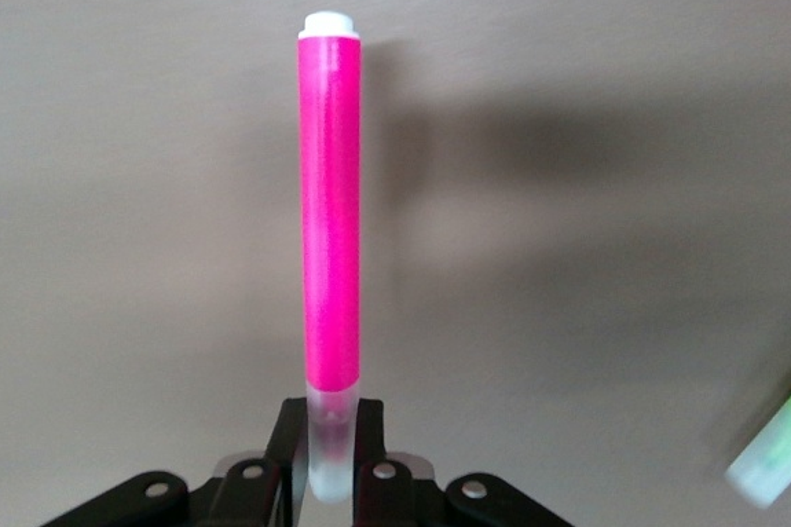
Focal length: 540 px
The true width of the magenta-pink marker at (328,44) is 0.5 inches.
